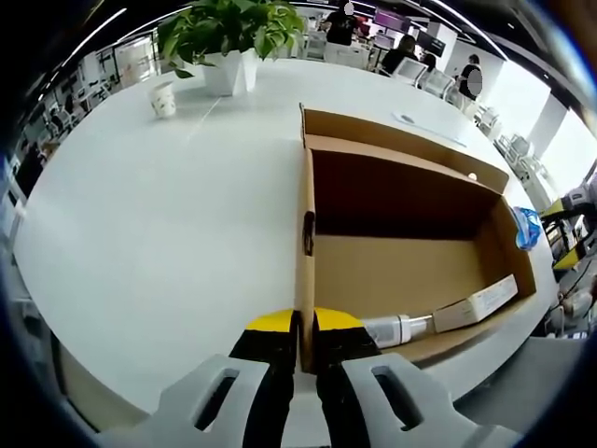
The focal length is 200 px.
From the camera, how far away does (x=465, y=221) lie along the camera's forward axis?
0.719 ft

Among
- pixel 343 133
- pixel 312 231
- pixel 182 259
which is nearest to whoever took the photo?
pixel 312 231

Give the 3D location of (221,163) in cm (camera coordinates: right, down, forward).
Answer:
(-12.0, -8.3, 25.7)

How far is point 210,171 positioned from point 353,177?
19.6 cm

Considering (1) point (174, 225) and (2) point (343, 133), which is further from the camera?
(2) point (343, 133)

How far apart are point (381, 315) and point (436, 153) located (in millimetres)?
310

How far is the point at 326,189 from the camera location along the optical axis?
0.574 ft

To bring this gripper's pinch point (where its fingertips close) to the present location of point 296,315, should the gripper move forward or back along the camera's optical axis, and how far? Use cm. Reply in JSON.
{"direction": "back", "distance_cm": 2.3}

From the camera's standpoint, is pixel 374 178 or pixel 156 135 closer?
pixel 374 178

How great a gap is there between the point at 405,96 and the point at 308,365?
33.32 inches

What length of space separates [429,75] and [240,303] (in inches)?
135.42

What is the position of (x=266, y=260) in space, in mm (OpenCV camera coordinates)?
(-38, 38, 189)

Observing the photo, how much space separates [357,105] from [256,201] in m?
0.389

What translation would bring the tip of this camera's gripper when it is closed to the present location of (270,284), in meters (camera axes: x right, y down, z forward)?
(-0.031, 0.008, 0.053)

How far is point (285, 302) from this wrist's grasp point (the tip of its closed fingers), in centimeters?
5.2

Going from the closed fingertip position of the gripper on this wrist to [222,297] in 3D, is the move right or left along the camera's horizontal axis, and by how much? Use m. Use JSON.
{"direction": "left", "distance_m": 0.075}

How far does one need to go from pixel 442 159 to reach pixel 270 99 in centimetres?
39.7

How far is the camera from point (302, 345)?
0.083 metres

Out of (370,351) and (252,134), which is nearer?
(370,351)

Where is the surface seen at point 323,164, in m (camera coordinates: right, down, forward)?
(0.014, -0.046, 0.155)

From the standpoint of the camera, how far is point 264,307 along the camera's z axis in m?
0.164

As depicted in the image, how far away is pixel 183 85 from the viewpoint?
1.560ft

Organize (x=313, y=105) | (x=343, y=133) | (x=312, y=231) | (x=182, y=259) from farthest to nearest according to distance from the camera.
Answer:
(x=313, y=105) → (x=343, y=133) → (x=182, y=259) → (x=312, y=231)

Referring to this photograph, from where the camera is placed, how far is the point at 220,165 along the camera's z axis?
0.835 ft

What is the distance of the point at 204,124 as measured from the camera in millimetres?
316

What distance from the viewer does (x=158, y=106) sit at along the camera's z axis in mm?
296

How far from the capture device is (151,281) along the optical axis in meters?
0.157
